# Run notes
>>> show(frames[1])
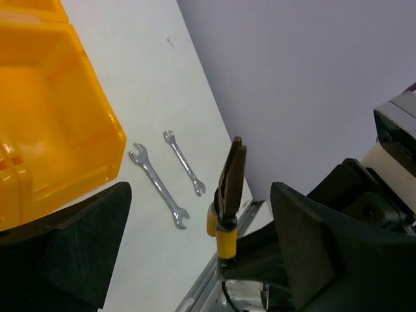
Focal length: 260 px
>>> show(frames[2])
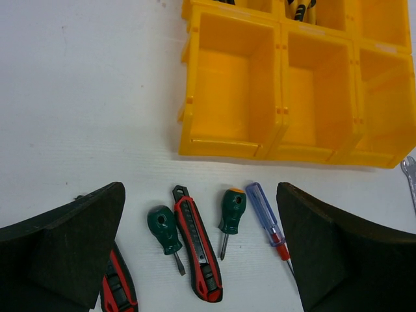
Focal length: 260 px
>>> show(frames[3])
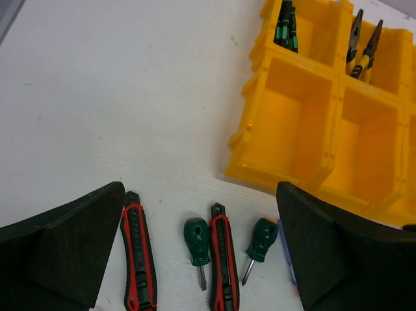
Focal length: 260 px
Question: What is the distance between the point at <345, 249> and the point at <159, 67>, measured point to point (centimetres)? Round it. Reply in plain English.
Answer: The 3D distance between the point at <345, 249> and the point at <159, 67> comes to 37 cm.

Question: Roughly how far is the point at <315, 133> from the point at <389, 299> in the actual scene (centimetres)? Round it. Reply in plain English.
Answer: The estimated distance from the point at <389, 299> to the point at <315, 133> is 33 cm.

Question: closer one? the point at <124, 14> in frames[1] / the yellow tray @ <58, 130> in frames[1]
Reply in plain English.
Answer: Of the point at <124, 14> in frames[1] and the yellow tray @ <58, 130> in frames[1], the lower depth value goes to the yellow tray @ <58, 130> in frames[1].

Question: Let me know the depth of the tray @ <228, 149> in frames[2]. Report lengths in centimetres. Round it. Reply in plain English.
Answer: From the lens, the tray @ <228, 149> in frames[2] is about 33 cm away.

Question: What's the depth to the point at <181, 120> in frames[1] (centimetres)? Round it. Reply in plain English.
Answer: In camera coordinates, the point at <181, 120> in frames[1] has a depth of 52 cm.

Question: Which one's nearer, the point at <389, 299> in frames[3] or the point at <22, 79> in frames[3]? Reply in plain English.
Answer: Weighing the point at <389, 299> in frames[3] against the point at <22, 79> in frames[3] for camera distance, the nearer is the point at <389, 299> in frames[3].

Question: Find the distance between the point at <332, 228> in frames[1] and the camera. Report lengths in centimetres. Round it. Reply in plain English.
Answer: The picture puts the point at <332, 228> in frames[1] at a depth of 8 cm.

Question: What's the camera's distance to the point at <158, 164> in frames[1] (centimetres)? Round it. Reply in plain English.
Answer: The distance between the lens and the point at <158, 164> in frames[1] is 44 cm.

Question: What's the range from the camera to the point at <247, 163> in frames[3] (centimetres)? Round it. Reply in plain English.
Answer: The picture puts the point at <247, 163> in frames[3] at a depth of 34 cm.

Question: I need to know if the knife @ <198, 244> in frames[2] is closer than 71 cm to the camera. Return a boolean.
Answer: True

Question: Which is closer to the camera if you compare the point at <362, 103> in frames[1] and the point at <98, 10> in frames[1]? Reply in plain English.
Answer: Comparing how far the point at <362, 103> in frames[1] and the point at <98, 10> in frames[1] are from the camera, the nearer is the point at <98, 10> in frames[1].

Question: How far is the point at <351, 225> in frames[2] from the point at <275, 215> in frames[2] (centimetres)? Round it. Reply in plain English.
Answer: The distance of the point at <351, 225> in frames[2] from the point at <275, 215> in frames[2] is about 31 cm.

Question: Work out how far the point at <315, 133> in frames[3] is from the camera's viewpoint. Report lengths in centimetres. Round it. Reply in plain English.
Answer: Measured from the camera, the point at <315, 133> in frames[3] is 36 cm away.

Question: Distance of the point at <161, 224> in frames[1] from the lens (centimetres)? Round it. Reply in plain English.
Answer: The scene depth at the point at <161, 224> in frames[1] is 41 cm.

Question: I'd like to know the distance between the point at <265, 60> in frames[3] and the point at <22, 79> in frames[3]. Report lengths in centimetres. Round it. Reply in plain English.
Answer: The distance separating the point at <265, 60> in frames[3] and the point at <22, 79> in frames[3] is roughly 32 cm.

